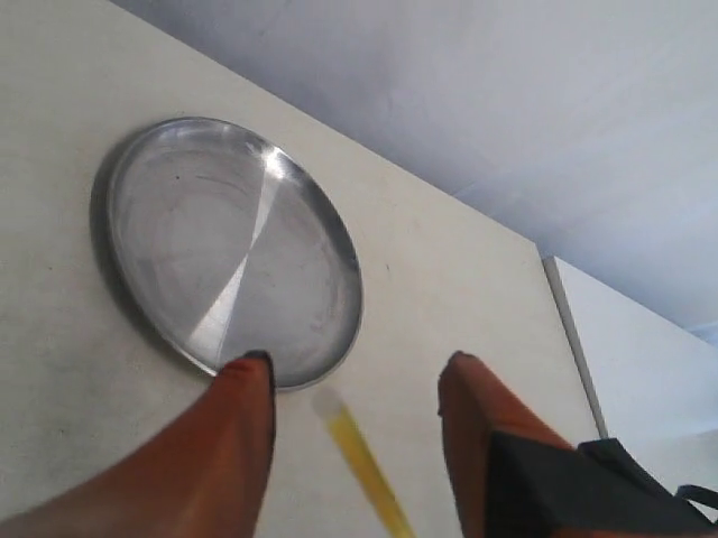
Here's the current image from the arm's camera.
To fit around the plate at 236,254, the fingers should spread 24.9 cm.
From the viewpoint of this photo, the plate at 236,254 is 47.4 cm away.
